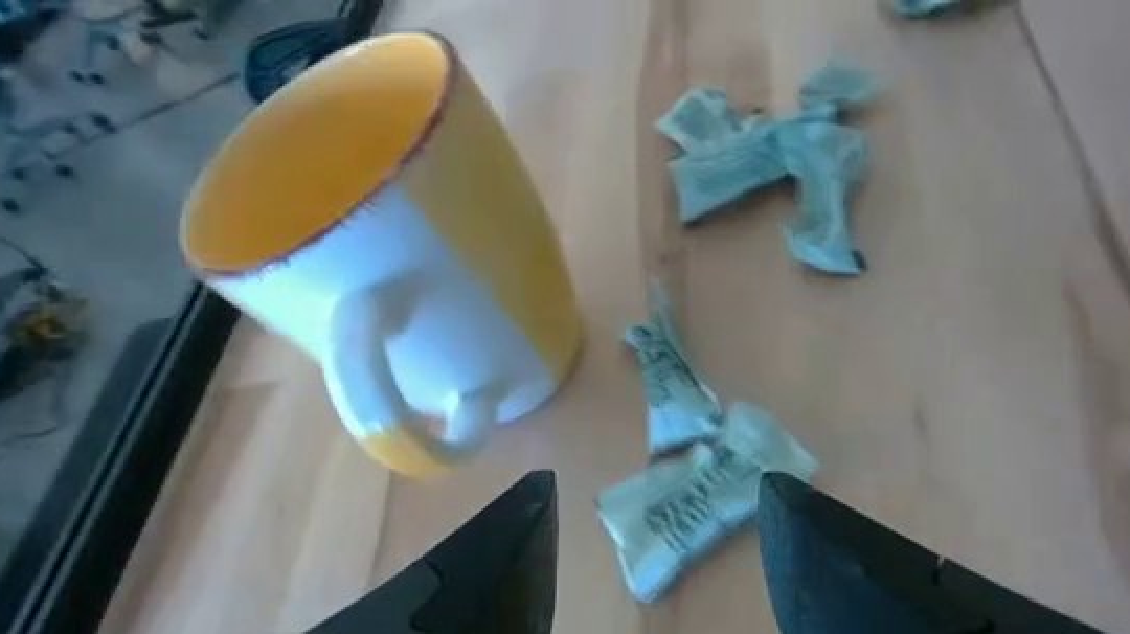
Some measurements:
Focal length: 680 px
<question>If y grows downward from the top of the photo, does the cup have a bigger y than the white handle?</question>
<answer>No</answer>
<question>Which side of the cup would you tap to send it away from the middle of the picture, left or right?</question>
<answer>Right</answer>
